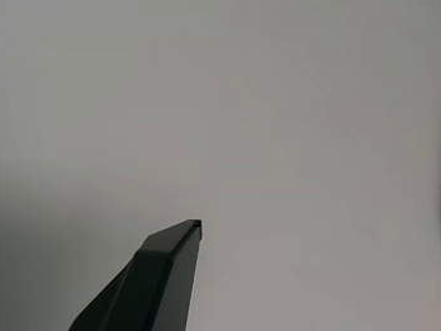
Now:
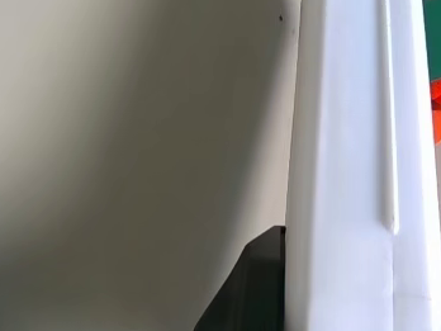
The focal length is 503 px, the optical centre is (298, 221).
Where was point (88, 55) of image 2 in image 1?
[237, 262]
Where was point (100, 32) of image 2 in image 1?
[245, 248]
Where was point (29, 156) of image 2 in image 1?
[199, 322]
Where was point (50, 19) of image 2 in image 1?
[220, 243]
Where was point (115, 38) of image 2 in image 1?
[253, 251]
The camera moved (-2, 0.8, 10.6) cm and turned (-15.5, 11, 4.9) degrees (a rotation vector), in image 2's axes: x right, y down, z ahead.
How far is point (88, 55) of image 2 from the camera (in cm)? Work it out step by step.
Match in image 1: (237, 262)
Lens distortion: small
Without the rotation = (237, 262) rotated by (15.5, -11, -4.9) degrees = (131, 133)
Disparity in y = 133 - 55 = 78 px
Pixels from centre = 133 - 221 = -88 px
Depth = (focal length × move down - pixels from centre × move ahead) / disparity = (503 × 0.8 - (-88) × 10.6) / 78 = (402.4 - (-932.8)) / 78 = 1335.2 / 78 = 17.1 cm
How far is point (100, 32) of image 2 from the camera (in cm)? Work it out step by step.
Match in image 1: (245, 248)
Lens distortion: small
Without the rotation = (245, 248) rotated by (15.5, -11, -4.9) degrees = (138, 117)
Disparity in y = 117 - 32 = 85 px
Pixels from centre = 117 - 221 = -104 px
Depth = (focal length × move down - pixels from centre × move ahead) / disparity = (503 × 0.8 - (-104) × 10.6) / 85 = (402.4 - (-1102.4)) / 85 = 1504.8 / 85 = 17.7 cm
